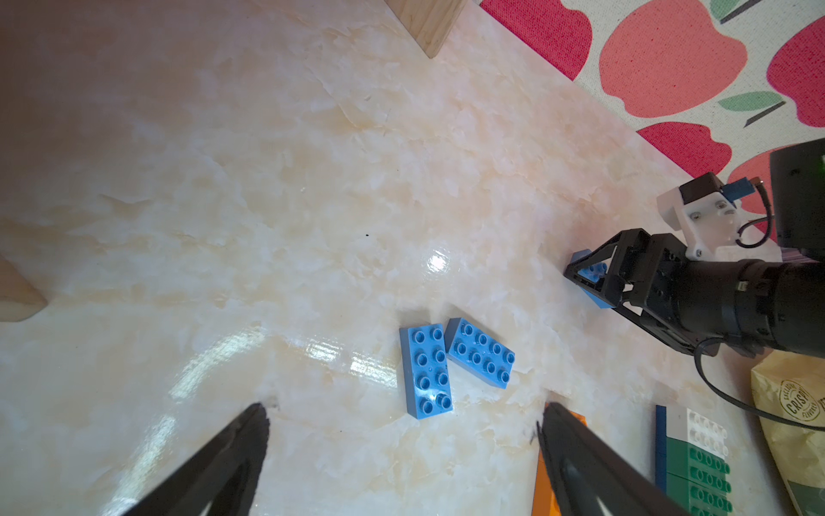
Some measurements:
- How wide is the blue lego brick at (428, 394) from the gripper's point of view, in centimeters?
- I'd put it at 3.5 cm.
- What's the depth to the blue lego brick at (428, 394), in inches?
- The camera is 8.8 in from the blue lego brick at (428, 394).
